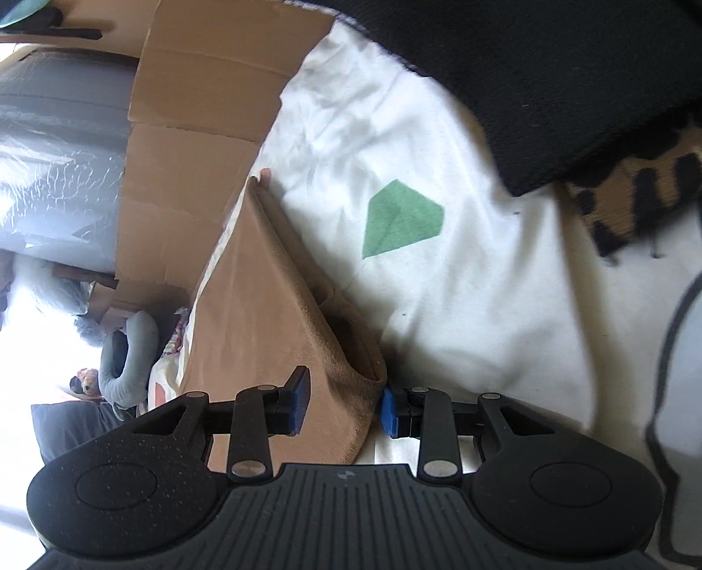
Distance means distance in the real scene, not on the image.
Question: What's the spatial distance between the spot at pixel (131, 147) and the spot at pixel (273, 115)? Answer in a sentence.
Answer: My estimate is 23.5 centimetres.

Question: How far into the scene is the spot at pixel (391, 327), counting from the camera? Tell me briefly.
Answer: Close to 14.5 centimetres.

Question: What distance separates the spot at pixel (421, 102) from the spot at pixel (537, 382)? Tell me briefly.
Answer: Around 13.2 centimetres.

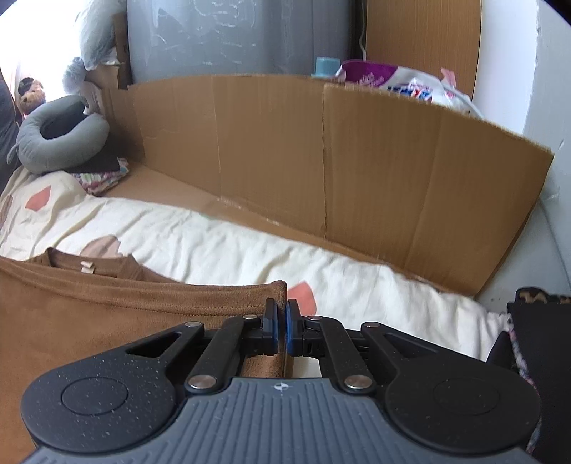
Question: What's the spatial distance between the spot at pixel (202, 201) and the spot at pixel (383, 341)? Answer in a sentence.
Answer: My estimate is 45.1 centimetres.

Question: How far into the scene is the spot at pixel (325, 96), counting from the camera? Tell me briefly.
Answer: Close to 23.3 centimetres.

Question: What distance separates the spot at pixel (490, 242) from the spot at pixel (325, 96)? Tell me briefly.
Answer: Around 22.9 centimetres.

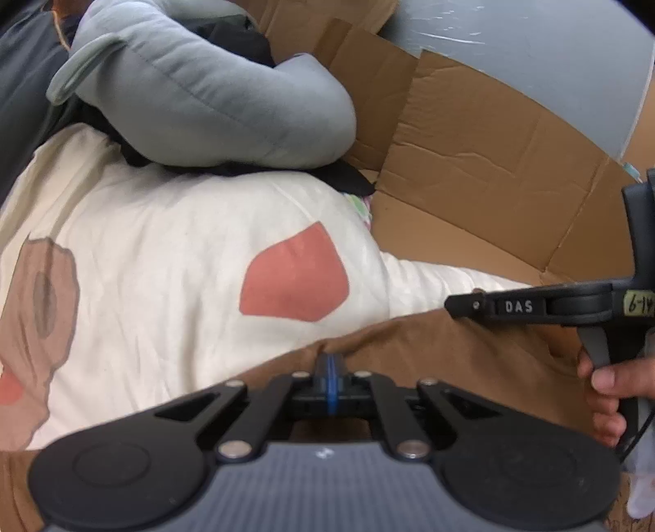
Question: What's the spatial distance between the spot at pixel (519, 330) and the spot at pixel (209, 184)? Answer in a sentence.
Answer: My estimate is 24.8 centimetres.

Question: How far into the scene is the spot at pixel (384, 29), counting from the camera? Tell me briefly.
Answer: Close to 26.9 centimetres.

Question: What distance separates the spot at pixel (325, 400) from the spot at pixel (384, 29)? Tell me briefly.
Answer: Around 39.9 centimetres.

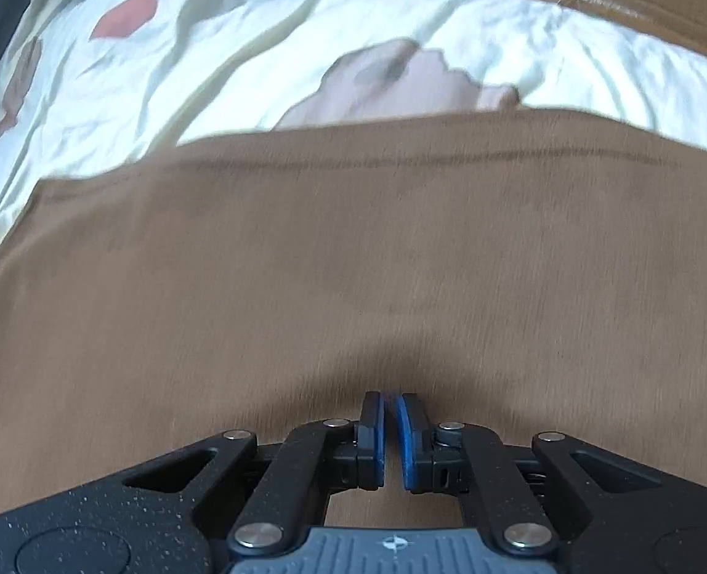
Question: What's the spatial distance between the spot at pixel (228, 457) and the spot at pixel (603, 230)? Answer in a sentence.
Answer: My estimate is 16.5 centimetres.

Question: How far into the scene is the spot at pixel (536, 110), counting from the camera? Tell me briefly.
Answer: Close to 20.1 centimetres.

Question: What distance separates the spot at pixel (215, 279) from the spot at pixel (537, 93)? Tell me briefly.
Answer: Around 20.3 centimetres.

